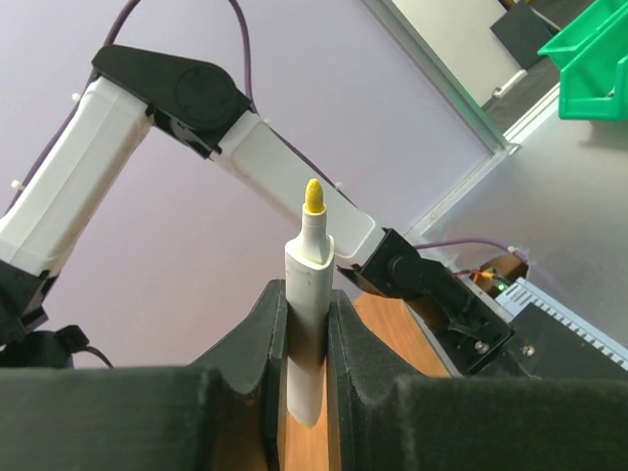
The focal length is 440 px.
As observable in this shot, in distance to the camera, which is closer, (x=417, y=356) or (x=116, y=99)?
(x=116, y=99)

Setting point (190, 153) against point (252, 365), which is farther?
point (190, 153)

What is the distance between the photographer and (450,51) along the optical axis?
3.359m

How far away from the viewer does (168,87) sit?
384mm

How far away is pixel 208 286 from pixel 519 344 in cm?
56.8

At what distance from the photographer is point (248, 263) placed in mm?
825

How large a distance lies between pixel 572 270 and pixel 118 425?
50.5 centimetres

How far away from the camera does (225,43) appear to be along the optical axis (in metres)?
0.731

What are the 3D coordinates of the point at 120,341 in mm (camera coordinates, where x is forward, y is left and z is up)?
(846, 375, -205)

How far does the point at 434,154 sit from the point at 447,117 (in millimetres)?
67

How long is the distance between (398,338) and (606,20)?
0.521 meters

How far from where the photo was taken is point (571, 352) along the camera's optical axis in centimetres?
37.6

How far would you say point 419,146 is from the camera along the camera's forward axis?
794 millimetres

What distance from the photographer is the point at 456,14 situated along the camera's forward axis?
3.294 metres

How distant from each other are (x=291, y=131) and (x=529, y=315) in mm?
491

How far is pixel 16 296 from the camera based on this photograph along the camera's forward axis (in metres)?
0.358

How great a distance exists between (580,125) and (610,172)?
0.157m

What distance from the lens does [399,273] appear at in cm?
46.4

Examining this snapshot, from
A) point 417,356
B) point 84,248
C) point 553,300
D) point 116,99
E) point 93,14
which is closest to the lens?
point 116,99

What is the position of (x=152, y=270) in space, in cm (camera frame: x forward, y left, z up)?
(81.5, 30.0, -6.5)

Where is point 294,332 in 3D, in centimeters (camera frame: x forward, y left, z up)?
(11.8, 0.5, -2.6)

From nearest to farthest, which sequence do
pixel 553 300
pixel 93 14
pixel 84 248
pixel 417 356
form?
pixel 553 300 → pixel 417 356 → pixel 93 14 → pixel 84 248
